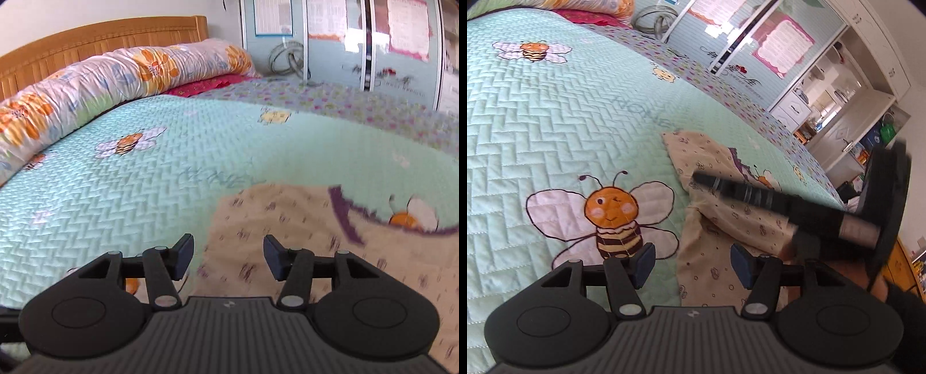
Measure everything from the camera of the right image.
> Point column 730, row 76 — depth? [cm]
196.9 cm
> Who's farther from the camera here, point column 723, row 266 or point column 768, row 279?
point column 723, row 266
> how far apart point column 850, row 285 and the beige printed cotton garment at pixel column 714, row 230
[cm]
17.5 cm
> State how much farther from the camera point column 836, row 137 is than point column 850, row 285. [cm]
240.2 cm
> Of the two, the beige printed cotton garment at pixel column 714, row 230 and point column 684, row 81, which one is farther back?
point column 684, row 81
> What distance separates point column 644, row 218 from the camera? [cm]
19.5 cm
